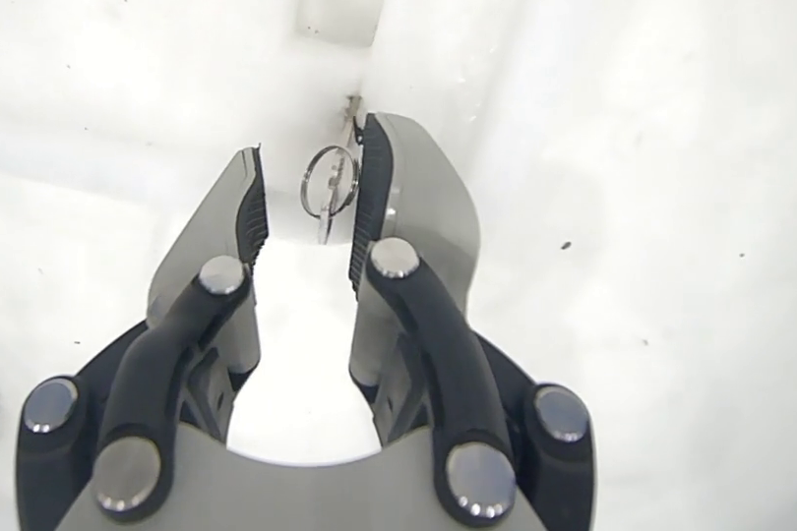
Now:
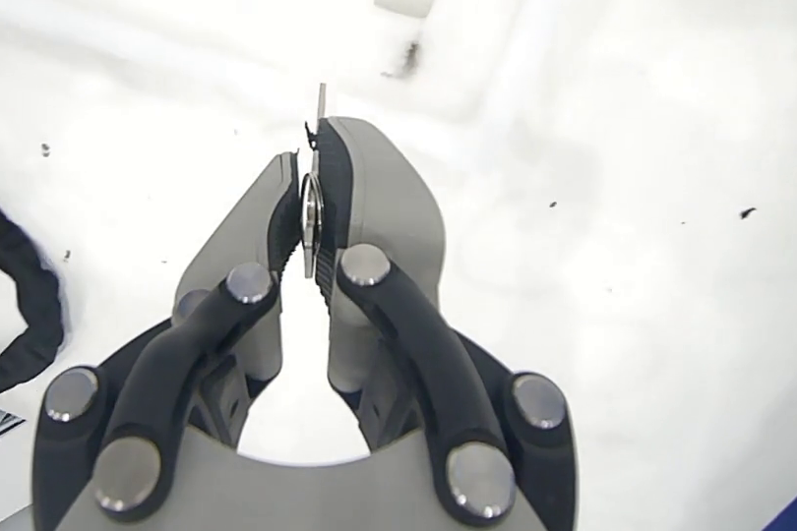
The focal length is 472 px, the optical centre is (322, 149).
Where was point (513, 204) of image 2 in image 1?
[511, 248]
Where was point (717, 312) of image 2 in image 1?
[778, 354]
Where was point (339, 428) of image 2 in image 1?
hidden
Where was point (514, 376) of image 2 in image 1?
on the gripper
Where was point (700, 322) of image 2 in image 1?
[756, 367]
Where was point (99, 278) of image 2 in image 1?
[8, 363]
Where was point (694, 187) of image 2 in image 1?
[754, 209]
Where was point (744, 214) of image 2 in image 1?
out of view
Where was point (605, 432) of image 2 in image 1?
[638, 489]
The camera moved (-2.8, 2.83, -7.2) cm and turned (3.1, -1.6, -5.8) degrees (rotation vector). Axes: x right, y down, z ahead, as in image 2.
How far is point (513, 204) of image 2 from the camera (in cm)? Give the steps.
Same point in image 1: (511, 248)
Lens distortion: small
With the camera's turn undone = (511, 248) rotated by (-3.1, 1.6, 5.8) degrees = (517, 296)
Disparity in y = 296 - 204 = 92 px
Pixels from centre = 296 - 149 = 147 px
Depth = (focal length * move down - pixels from centre * move ahead) / disparity = (472 * 2.83 - 147 * (-7.2)) / 92 = (1335.76 - (-1058.4)) / 92 = 2394.16 / 92 = 26.0 cm
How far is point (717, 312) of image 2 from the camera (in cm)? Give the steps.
Same point in image 1: (778, 354)
Lens distortion: too large to triangulate
Estimated depth ~ 24.9 cm
